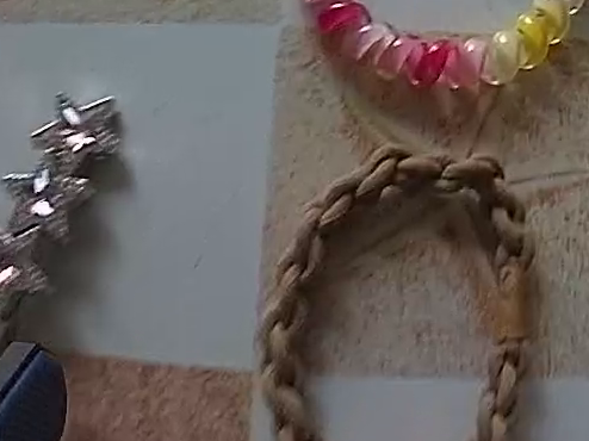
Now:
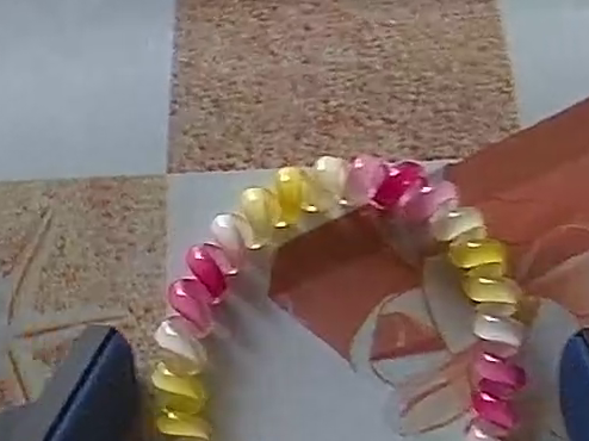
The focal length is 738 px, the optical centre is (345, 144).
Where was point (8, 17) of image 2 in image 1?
out of view
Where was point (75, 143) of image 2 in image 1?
out of view
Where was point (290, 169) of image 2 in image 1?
out of view
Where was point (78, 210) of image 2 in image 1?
out of view
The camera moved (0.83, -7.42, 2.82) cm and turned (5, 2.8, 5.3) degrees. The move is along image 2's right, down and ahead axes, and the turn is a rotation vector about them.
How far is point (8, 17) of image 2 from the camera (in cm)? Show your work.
Same point in image 1: out of view, so can't triangulate
Depth by eye ≈ 14.6 cm
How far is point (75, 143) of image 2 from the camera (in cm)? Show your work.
Same point in image 1: out of view, so can't triangulate
Depth by eye ≈ 13.6 cm
